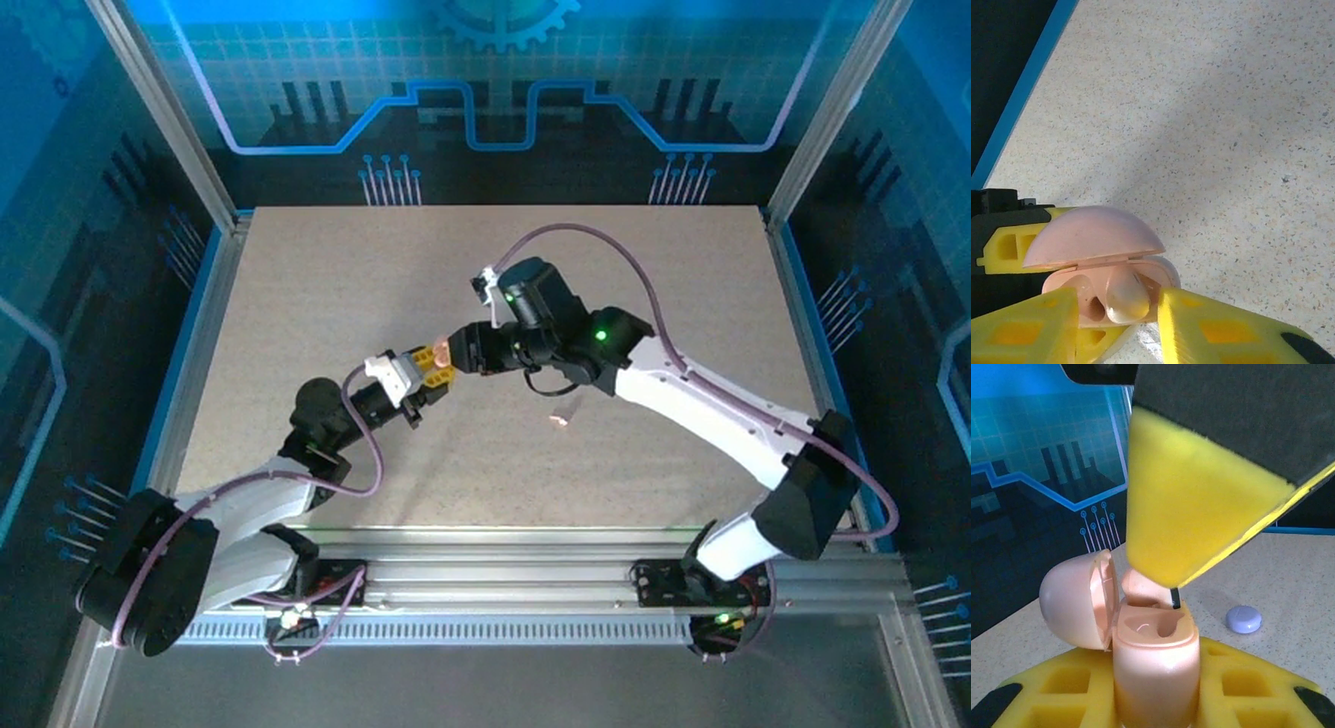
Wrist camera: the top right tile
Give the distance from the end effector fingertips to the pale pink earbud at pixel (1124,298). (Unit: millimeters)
3 millimeters.
